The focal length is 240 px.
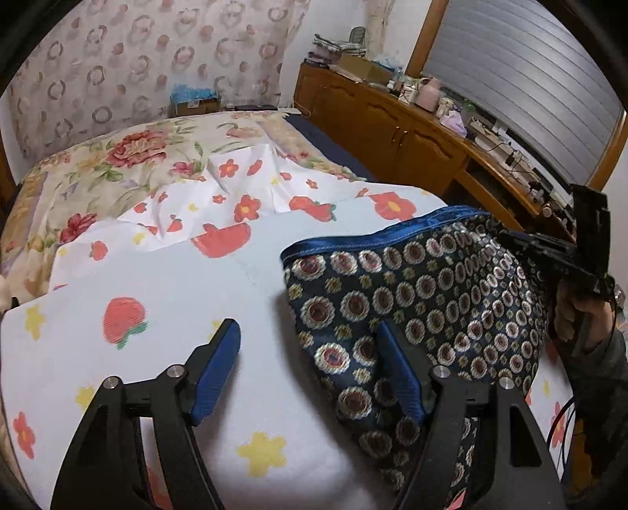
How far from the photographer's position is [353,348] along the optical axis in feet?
0.359

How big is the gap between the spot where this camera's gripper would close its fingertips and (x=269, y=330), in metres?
0.026

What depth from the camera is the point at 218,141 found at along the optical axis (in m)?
0.822

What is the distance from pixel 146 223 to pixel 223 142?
55.0 centimetres

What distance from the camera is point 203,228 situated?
435mm

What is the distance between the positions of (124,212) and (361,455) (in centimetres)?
69.9

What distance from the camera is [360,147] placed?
1419 millimetres

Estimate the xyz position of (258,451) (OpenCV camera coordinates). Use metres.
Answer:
(-0.025, 0.098, 0.096)

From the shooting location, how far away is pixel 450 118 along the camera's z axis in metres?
0.982

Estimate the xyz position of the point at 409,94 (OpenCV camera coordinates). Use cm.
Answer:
(61.3, -101.5, 110.9)

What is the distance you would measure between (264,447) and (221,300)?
0.302 ft

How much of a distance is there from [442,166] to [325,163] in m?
0.647

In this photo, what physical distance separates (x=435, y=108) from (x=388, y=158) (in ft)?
1.663

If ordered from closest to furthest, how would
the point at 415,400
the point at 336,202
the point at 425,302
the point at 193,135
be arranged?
the point at 415,400 → the point at 425,302 → the point at 336,202 → the point at 193,135

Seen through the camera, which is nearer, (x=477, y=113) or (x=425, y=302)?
(x=425, y=302)

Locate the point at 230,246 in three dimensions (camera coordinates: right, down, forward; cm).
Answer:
(-5.6, -1.2, 17.1)

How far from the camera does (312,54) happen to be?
1.412m

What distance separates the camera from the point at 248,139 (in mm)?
868

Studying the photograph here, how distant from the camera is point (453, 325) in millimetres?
135

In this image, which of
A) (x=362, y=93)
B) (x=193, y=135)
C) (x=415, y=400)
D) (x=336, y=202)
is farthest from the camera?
(x=362, y=93)

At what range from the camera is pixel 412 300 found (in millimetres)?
129

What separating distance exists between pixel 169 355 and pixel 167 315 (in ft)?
0.084

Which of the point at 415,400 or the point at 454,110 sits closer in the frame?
the point at 415,400

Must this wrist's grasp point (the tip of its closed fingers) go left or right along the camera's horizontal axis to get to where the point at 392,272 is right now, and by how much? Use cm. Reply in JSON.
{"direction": "right", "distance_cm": 4.7}

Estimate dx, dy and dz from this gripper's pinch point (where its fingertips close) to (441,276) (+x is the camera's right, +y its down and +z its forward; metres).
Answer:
(0.086, -0.026, 0.008)

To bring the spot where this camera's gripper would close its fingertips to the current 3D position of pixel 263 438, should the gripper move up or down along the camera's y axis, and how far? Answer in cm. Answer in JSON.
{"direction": "down", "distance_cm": 5.7}

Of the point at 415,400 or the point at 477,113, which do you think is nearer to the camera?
the point at 415,400
